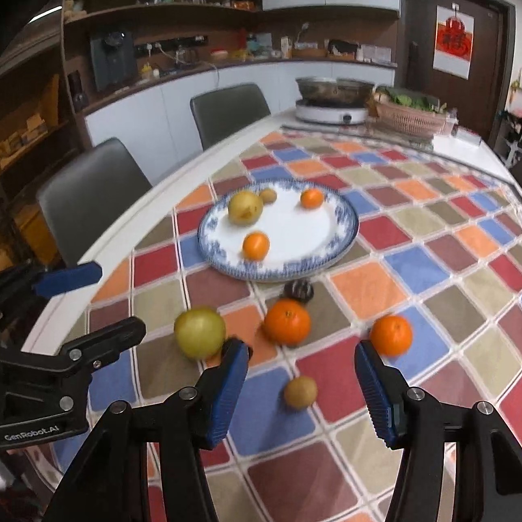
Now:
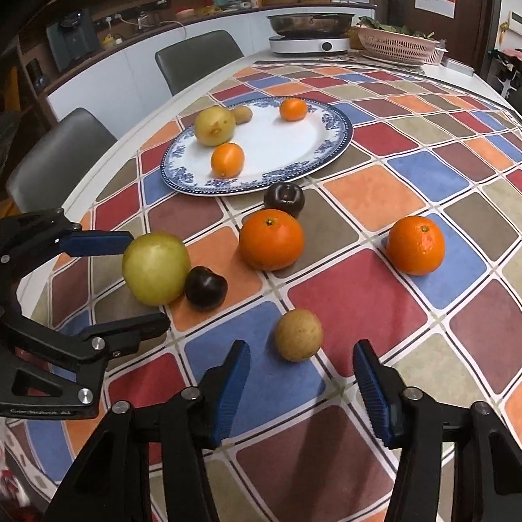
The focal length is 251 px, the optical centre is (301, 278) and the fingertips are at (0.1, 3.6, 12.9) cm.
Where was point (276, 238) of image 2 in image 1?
[291, 325]
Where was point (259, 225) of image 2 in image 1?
[279, 314]
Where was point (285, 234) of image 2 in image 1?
[298, 323]
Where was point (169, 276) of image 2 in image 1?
[211, 340]
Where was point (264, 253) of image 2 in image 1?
[281, 334]
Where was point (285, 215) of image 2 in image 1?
[299, 308]
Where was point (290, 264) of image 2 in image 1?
[299, 342]
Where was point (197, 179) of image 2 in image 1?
[230, 257]
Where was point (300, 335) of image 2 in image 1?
[301, 391]
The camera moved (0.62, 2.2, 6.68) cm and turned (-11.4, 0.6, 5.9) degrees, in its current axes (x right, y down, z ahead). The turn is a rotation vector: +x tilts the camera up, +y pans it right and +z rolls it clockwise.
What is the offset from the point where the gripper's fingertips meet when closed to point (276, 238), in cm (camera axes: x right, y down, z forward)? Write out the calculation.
Same point in image 1: (291, 325)
Lens distortion: small
Corrected for the turn = (291, 325) rotated by (11.4, -0.6, -5.9) degrees = (291, 276)
Parallax in y = 276 - 238 = 38 px
Pixels from centre = 276 - 278 = -2 px
Depth = (focal length · move down - pixels from centre · move ahead) / parallax = (251 · 2.2 - (-2) · 6.68) / 38 = (552.2 - (-13.36)) / 38 = 565.56 / 38 = 14.9 cm
Right of the camera = (x - centre x) · depth / focal length = (276 - 301) · 14.9 / 251 = -1.5 cm
Down from the camera = (y - centre y) · depth / focal length = (238 - 278) · 14.9 / 251 = -2.4 cm
Offset = (right, down, depth) - fingertips = (-1.5, -2.4, 14.9) - (0.1, 3.6, 12.9) = (-1.6, -6.0, 2.0) cm
Would the fingertips close on that exact spot? no
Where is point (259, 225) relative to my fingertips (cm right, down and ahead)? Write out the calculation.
Same point in image 1: (279, 314)
Lens distortion: small
Corrected for the turn = (279, 314) rotated by (11.4, -0.6, -5.9) degrees = (278, 266)
Parallax in y = 266 - 225 = 41 px
Pixels from centre = 266 - 278 = -12 px
Depth = (focal length · move down - pixels from centre · move ahead) / parallax = (251 · 2.2 - (-12) · 6.68) / 41 = (552.2 - (-80.16)) / 41 = 632.36 / 41 = 15.4 cm
Right of the camera = (x - centre x) · depth / focal length = (259 - 301) · 15.4 / 251 = -2.6 cm
Down from the camera = (y - centre y) · depth / focal length = (225 - 278) · 15.4 / 251 = -3.3 cm
Offset = (right, down, depth) - fingertips = (-2.6, -3.3, 15.4) - (0.1, 3.6, 12.9) = (-2.7, -6.9, 2.5) cm
Would the fingertips close on that exact spot? no
